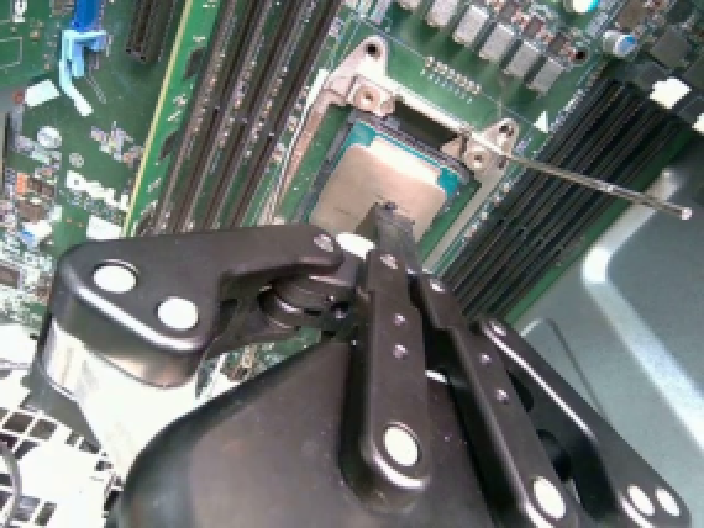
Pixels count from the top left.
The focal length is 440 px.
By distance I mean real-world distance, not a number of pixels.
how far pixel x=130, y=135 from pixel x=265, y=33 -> 65 mm
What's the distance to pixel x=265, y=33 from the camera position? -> 139 mm
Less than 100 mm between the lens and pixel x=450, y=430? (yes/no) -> Yes
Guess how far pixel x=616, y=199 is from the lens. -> 172 mm
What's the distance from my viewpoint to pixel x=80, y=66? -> 138 mm
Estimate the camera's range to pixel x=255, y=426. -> 62 mm
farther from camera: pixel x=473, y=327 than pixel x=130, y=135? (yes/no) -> No
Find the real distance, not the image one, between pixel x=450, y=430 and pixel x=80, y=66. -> 152 mm
